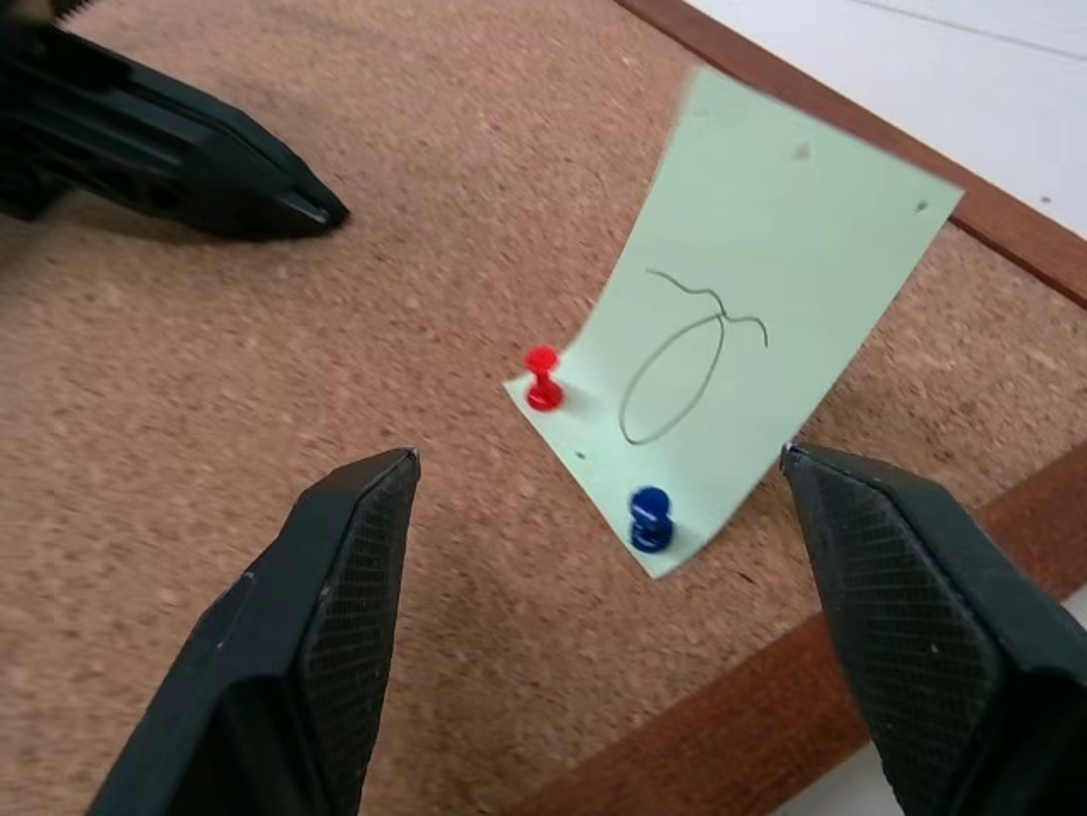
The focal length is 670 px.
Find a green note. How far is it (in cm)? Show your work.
Position in the image: (771, 289)
Endpoints: (601, 510), (832, 127)
Apparent span = √((832 − 601)² + (510 − 127)²) = 447 px
True span ≈ 7.4 cm
Depth = focal length × true span / apparent span = 670 × 7.4 / 447 = 11.1 cm
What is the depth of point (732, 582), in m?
0.112
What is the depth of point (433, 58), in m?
0.227
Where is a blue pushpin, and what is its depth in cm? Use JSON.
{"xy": [651, 515], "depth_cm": 10.9}
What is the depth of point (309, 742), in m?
0.062
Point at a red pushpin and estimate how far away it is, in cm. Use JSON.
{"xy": [544, 376], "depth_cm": 13.0}
